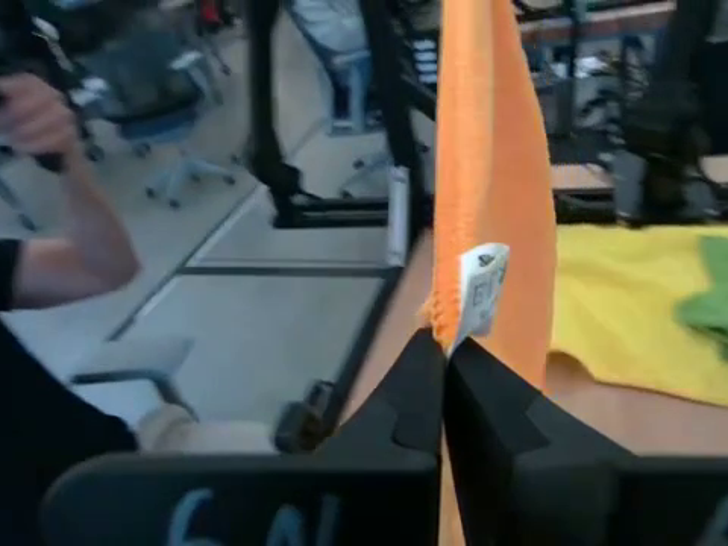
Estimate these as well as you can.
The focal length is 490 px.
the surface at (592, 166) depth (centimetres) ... 78.4
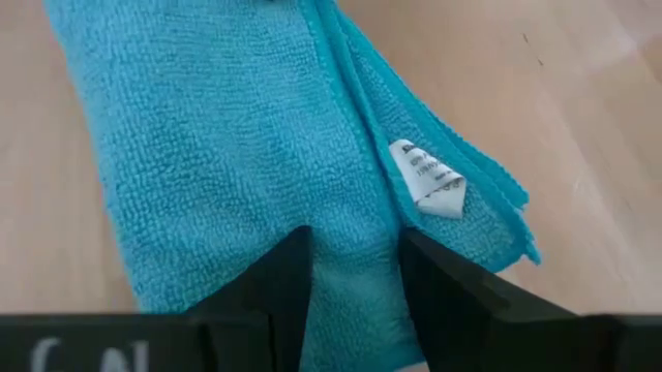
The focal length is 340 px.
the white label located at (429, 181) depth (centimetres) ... 11.1
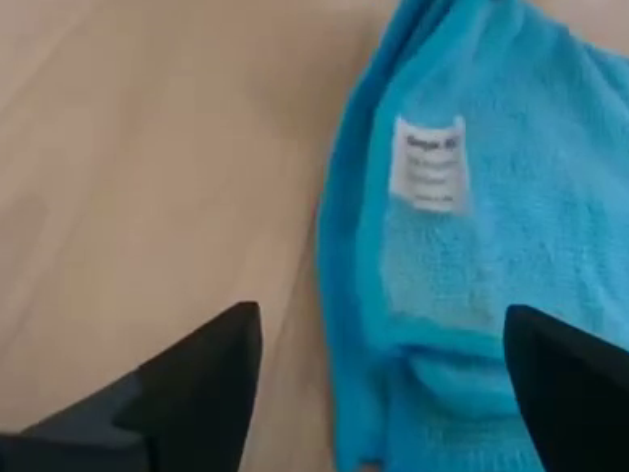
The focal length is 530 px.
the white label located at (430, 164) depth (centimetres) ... 14.7
